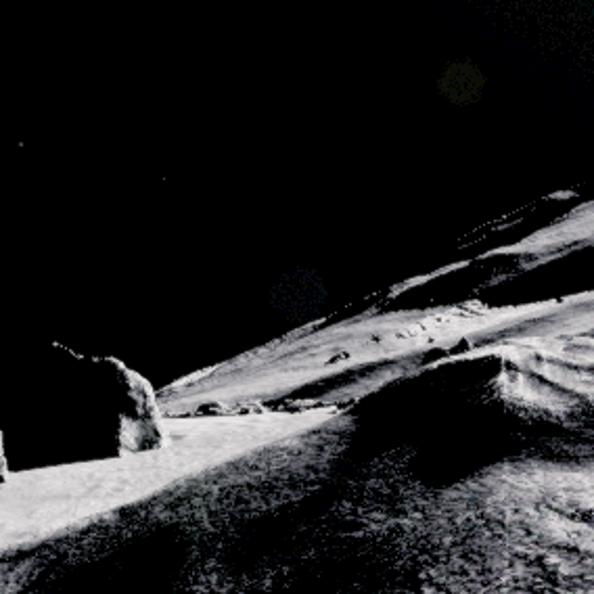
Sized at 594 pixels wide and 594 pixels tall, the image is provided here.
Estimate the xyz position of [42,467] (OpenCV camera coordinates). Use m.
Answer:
(-5.07, 3.30, 15.70)

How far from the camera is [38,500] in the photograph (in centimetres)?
1221

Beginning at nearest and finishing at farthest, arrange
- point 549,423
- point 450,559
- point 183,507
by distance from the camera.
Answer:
1. point 450,559
2. point 549,423
3. point 183,507

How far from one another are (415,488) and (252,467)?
5.82 feet

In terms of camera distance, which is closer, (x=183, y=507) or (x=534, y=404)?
(x=534, y=404)

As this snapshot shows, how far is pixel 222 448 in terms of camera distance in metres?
15.9

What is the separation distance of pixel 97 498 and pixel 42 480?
2.77 meters

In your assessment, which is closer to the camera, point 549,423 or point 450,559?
point 450,559

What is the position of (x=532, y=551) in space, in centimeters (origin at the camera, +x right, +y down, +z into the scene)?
(118, 121, 342)

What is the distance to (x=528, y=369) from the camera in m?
5.21

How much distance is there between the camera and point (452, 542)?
369 cm

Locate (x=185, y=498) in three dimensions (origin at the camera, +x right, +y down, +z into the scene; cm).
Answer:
(-79, 147, 569)

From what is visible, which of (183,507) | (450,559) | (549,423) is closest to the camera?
(450,559)

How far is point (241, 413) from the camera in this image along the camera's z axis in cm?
2885

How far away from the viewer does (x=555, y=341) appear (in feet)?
19.8

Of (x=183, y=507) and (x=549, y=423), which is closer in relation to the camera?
(x=549, y=423)

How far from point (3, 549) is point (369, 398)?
3.30 metres

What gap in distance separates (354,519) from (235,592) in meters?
0.75

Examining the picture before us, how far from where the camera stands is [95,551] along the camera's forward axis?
18.3 ft

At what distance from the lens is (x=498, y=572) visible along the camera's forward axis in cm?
334

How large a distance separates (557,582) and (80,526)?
4.32 metres

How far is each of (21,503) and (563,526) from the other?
10.5 m

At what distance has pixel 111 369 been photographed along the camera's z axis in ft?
55.6
